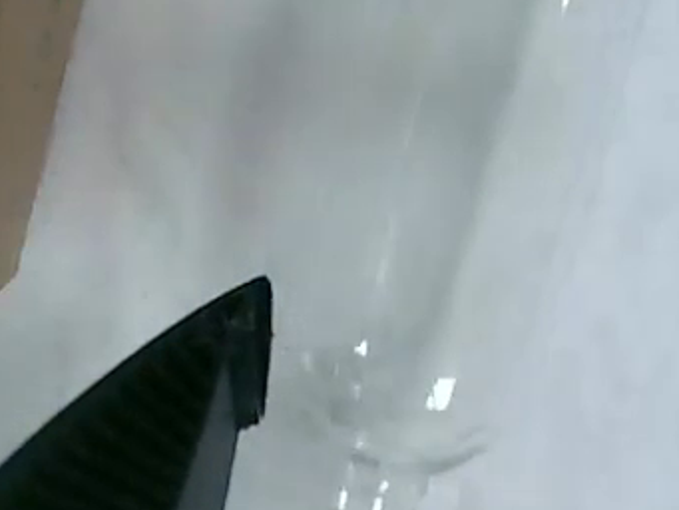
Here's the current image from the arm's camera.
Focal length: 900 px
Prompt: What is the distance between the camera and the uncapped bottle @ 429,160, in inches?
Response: About 6.7 inches.

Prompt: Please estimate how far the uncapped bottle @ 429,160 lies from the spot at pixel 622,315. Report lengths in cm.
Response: About 5.0 centimeters.

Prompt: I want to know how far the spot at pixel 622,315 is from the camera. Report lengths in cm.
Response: About 17.8 centimeters.

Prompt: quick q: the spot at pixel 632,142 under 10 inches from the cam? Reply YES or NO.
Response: YES.

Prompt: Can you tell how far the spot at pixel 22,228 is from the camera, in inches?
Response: About 6.2 inches.

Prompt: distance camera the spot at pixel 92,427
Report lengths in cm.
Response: About 10.3 centimeters.

